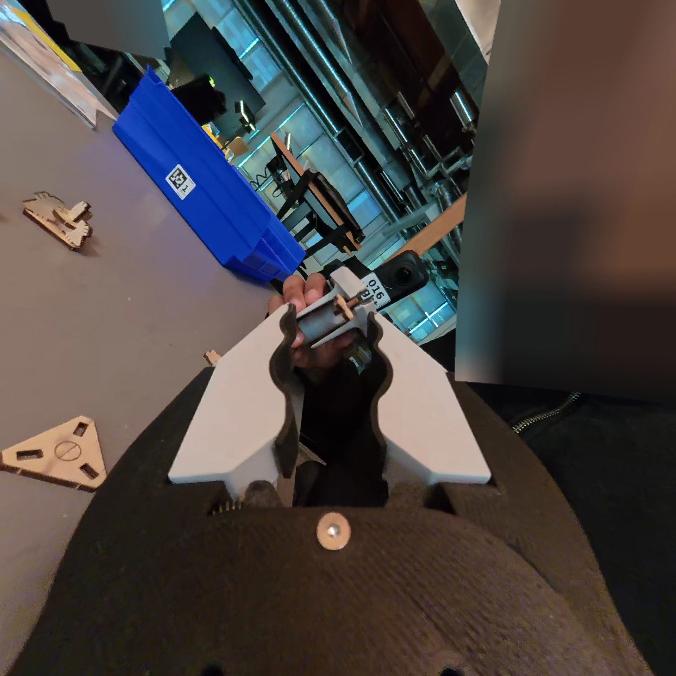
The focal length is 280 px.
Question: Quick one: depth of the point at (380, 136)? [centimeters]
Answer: about 471.9 cm

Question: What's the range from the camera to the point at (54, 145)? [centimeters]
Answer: about 24.7 cm

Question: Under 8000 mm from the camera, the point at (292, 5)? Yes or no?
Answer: yes

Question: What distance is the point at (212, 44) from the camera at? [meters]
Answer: about 4.780 m

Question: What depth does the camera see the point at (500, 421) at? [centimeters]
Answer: about 7.6 cm

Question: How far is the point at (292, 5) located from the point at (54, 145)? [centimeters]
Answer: about 607.4 cm

